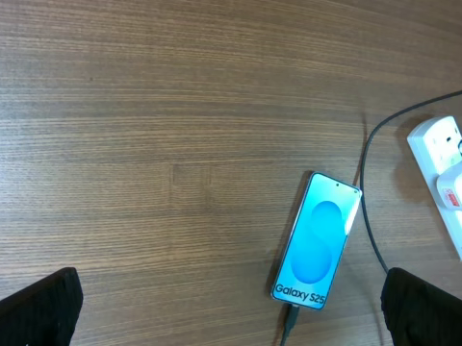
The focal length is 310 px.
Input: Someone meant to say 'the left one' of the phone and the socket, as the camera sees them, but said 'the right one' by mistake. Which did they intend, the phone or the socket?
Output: the phone
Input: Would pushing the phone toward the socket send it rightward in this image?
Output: yes
